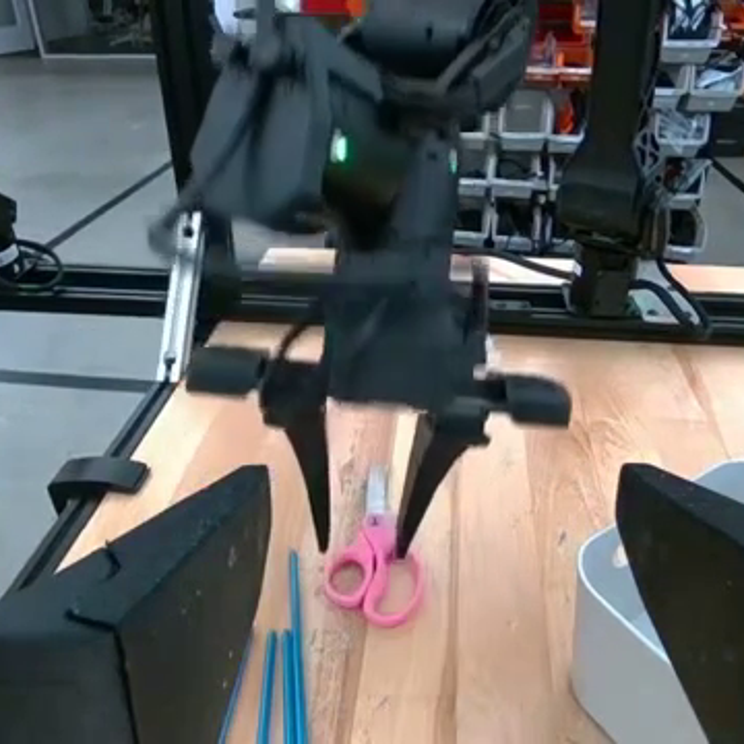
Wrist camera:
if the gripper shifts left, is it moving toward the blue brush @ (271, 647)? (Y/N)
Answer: Y.
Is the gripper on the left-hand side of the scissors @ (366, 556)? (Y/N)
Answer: N.
